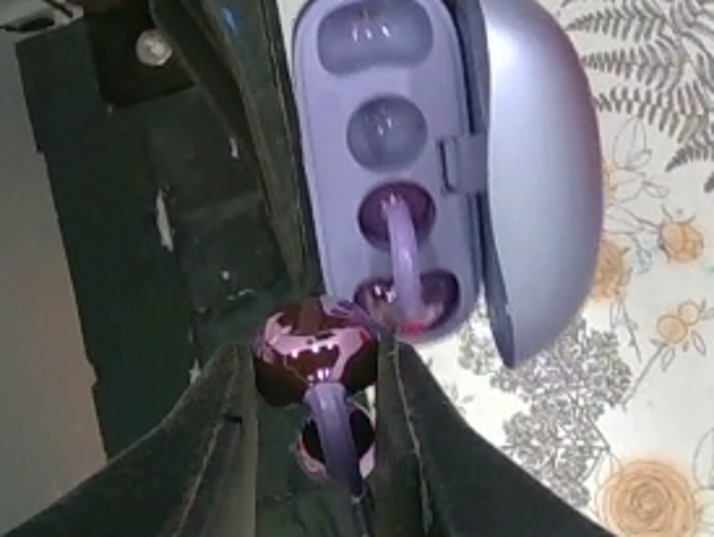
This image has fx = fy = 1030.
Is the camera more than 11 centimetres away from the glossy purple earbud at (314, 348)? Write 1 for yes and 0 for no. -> 1
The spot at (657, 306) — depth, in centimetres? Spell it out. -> forty-six centimetres
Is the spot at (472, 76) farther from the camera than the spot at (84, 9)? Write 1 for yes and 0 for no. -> 0
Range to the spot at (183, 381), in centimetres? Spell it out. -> fifty centimetres
